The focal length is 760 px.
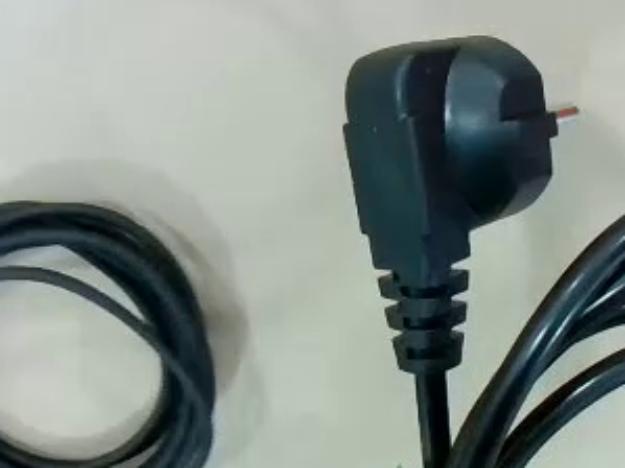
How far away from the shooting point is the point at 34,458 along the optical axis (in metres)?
0.274

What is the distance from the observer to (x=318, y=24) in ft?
0.798

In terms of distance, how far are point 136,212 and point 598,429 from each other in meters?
0.194

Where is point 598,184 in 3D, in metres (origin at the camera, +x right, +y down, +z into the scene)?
(0.101, -0.019, 0.256)

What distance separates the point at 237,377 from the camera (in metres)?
0.272

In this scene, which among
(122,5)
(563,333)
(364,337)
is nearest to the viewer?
(563,333)

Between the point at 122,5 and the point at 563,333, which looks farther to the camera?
the point at 122,5

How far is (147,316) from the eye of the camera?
0.254 meters

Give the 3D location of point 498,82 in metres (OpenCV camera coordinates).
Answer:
(0.030, -0.026, 0.122)

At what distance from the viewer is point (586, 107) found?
25.0 cm

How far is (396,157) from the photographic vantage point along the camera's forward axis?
12.5 centimetres

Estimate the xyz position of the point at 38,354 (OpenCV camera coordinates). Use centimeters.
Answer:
(-10.3, 4.2, 26.9)

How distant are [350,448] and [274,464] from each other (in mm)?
30

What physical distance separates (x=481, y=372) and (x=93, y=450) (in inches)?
6.00

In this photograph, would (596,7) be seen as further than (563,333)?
Yes

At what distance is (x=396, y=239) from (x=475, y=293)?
145 mm

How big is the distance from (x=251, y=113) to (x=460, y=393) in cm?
12.7

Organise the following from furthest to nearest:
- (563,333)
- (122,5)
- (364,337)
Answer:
(364,337) → (122,5) → (563,333)

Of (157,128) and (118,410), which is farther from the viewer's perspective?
(118,410)

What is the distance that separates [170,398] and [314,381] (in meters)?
0.053

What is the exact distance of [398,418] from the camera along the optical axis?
0.277 meters

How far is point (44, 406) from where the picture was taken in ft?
0.901

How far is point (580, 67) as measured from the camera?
0.808ft
